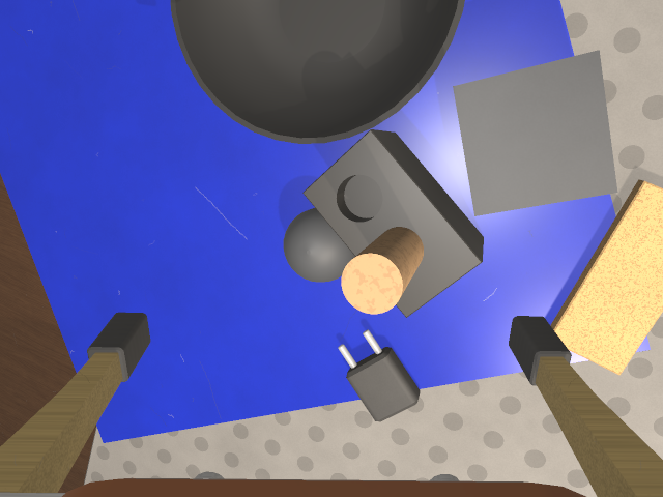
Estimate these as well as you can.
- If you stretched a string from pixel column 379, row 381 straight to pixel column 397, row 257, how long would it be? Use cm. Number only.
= 14
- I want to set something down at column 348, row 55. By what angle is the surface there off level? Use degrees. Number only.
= 1
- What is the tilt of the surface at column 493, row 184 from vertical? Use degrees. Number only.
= 90
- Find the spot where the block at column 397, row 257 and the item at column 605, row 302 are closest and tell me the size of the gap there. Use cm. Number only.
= 5
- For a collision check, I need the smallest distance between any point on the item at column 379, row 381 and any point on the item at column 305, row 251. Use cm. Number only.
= 4
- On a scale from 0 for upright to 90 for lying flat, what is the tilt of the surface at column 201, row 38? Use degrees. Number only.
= 29
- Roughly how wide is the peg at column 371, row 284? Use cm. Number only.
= 2
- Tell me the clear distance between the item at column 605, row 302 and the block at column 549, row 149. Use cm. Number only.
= 2
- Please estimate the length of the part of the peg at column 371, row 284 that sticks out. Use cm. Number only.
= 6
